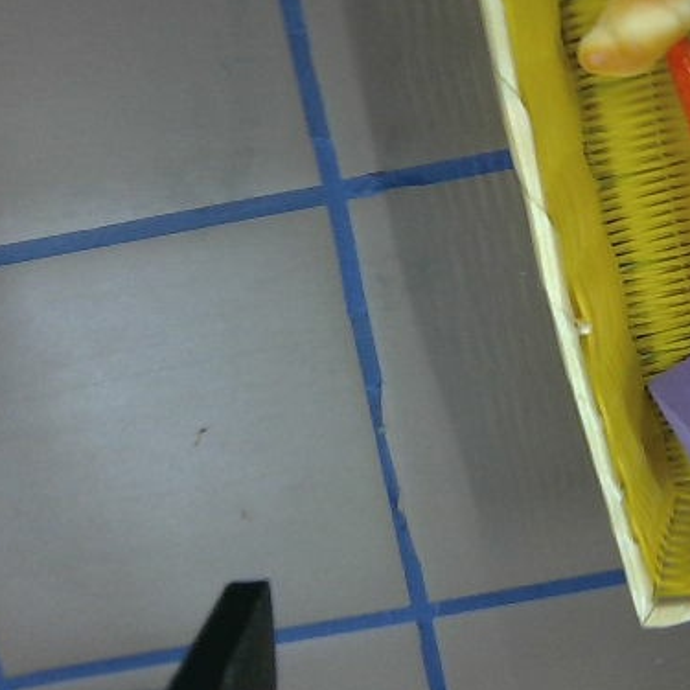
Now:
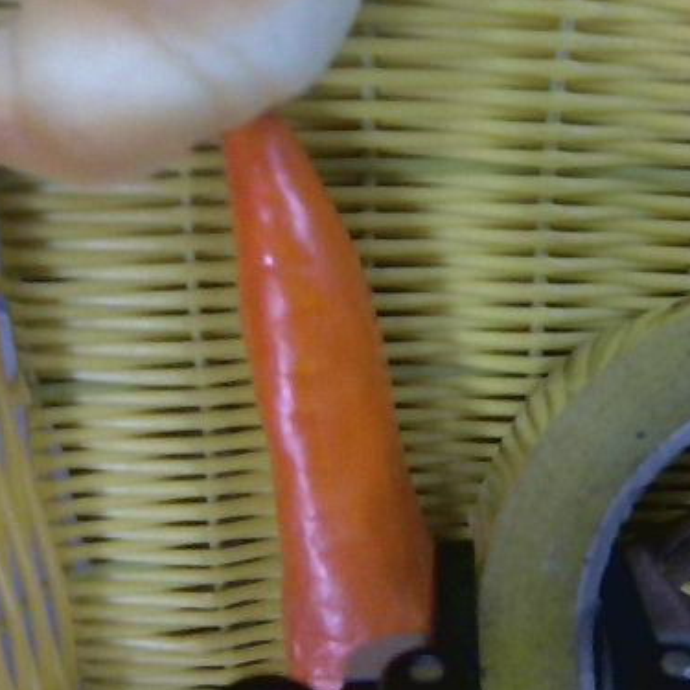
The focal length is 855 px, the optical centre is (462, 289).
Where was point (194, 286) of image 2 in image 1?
[659, 121]
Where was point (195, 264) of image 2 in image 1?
[659, 111]
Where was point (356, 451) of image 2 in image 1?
out of view
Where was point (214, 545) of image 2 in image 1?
[682, 246]
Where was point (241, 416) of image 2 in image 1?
[685, 178]
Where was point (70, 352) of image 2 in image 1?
[614, 163]
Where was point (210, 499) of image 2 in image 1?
[677, 223]
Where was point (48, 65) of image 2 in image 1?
[629, 26]
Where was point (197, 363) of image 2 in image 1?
[663, 158]
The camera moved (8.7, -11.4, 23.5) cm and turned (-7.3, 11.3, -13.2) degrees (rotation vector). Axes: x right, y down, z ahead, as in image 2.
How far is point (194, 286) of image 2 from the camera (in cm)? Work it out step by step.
Match in image 1: (659, 121)
Lens distortion: small
Corrected for the turn = (659, 121) rotated by (7.3, -11.3, 13.2) degrees = (537, 43)
Disparity in x = 537 - 194 = 343 px
Pixels from centre = 537 - 462 = 75 px
Depth = (focal length · move right - pixels from centre · move ahead) / disparity = (855 · 8.7 - 75 · 23.5) / 343 = (7438.5 - 1762.5) / 343 = 5676 / 343 = 16.5 cm
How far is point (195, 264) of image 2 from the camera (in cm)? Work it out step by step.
Match in image 1: (659, 111)
Lens distortion: small
Corrected for the turn = (659, 111) rotated by (7.3, -11.3, 13.2) degrees = (539, 33)
Disparity in x = 539 - 195 = 344 px
Pixels from centre = 539 - 462 = 77 px
Depth = (focal length · move right - pixels from centre · move ahead) / disparity = (855 · 8.7 - 77 · 23.5) / 344 = (7438.5 - 1809.5) / 344 = 5629 / 344 = 16.4 cm
